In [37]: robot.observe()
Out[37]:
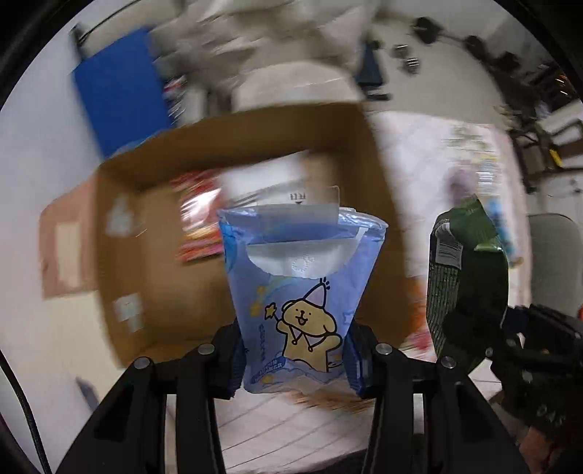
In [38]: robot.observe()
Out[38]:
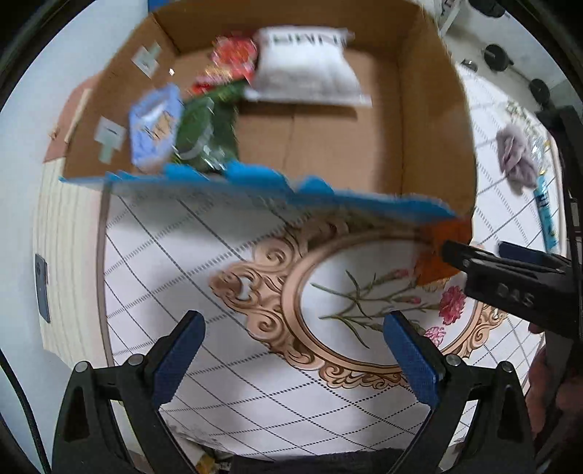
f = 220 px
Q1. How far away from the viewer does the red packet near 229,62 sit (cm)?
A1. 16.6 cm.

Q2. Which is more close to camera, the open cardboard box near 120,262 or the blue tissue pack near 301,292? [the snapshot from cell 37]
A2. The blue tissue pack.

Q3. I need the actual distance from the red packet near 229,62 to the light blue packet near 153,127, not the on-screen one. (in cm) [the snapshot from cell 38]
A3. 10.6 cm.

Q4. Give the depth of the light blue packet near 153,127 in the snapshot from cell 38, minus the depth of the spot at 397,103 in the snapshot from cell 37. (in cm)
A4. -84.3 cm.

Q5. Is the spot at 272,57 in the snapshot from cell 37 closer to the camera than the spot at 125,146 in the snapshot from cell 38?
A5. No.

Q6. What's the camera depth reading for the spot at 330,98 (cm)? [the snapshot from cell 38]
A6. 16.6 cm.

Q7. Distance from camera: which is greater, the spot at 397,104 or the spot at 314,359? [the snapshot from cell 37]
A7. The spot at 397,104.

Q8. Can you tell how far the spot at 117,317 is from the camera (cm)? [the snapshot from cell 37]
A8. 20.2 cm.

